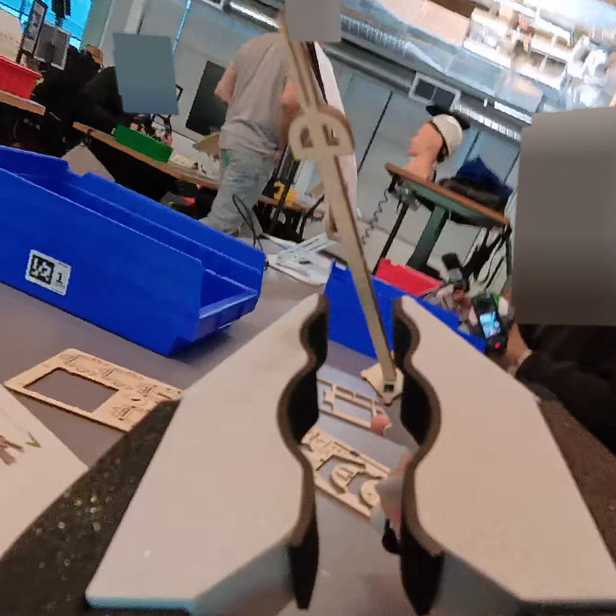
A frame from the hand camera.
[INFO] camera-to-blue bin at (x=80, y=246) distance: 49.8 centimetres
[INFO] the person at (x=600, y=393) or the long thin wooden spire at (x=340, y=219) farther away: The person
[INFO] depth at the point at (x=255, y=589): 6.5 centimetres
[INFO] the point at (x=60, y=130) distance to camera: 384.5 centimetres
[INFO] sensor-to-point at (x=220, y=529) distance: 7.1 centimetres
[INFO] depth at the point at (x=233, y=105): 248.9 centimetres
